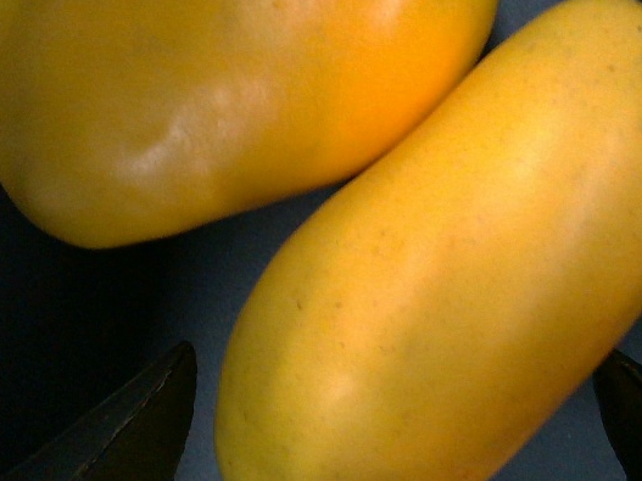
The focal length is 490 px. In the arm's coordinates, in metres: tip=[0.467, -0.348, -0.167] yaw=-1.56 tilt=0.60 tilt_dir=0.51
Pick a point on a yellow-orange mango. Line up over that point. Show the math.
Yellow-orange mango: at (465, 285)
Where the gripper would land: (392, 363)
Error right in the image ≈ 0.016 m
Error up in the image ≈ 0.018 m
Image right, in the arm's axes = (cos(yaw), sin(yaw)) = (cos(-1.56), sin(-1.56)) = (0.011, -1.000)
Image up, in the arm's axes = (-sin(yaw), cos(yaw)) = (1.000, 0.011)
Move = error right * image right + error up * image up = 0.016 * (0.011, -1.000) + 0.018 * (1.000, 0.011) = (0.018, -0.016) m
New position = tip + move = (0.467, -0.348) + (0.018, -0.016) = (0.485, -0.364) m
Length of the move = sqrt(0.018^2 + (-0.016)^2) = 0.024 m
Already lined up (within 0.02 m)? 0.024 >= 0.02, so no
